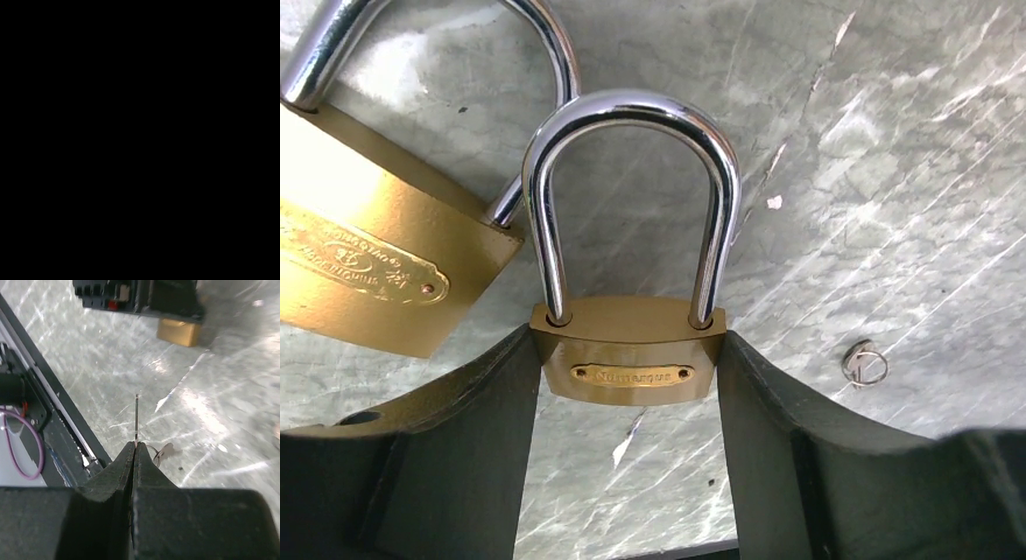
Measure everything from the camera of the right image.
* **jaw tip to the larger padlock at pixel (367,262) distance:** 0.08 m
